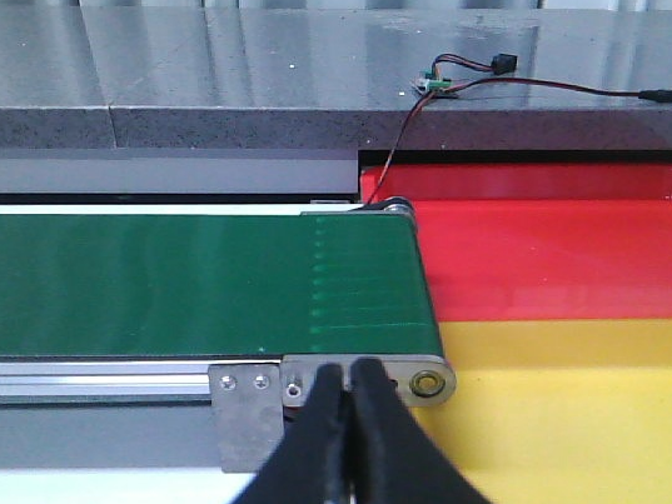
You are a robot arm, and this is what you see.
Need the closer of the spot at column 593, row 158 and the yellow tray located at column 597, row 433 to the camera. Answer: The yellow tray located at column 597, row 433.
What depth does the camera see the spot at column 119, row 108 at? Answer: 21.4 inches.
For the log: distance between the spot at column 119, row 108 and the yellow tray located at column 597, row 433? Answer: 17.7 inches.
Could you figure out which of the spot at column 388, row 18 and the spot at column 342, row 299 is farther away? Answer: The spot at column 388, row 18.
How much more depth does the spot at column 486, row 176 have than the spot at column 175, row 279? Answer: 9.2 inches.
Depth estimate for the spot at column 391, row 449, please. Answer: 3.2 inches.
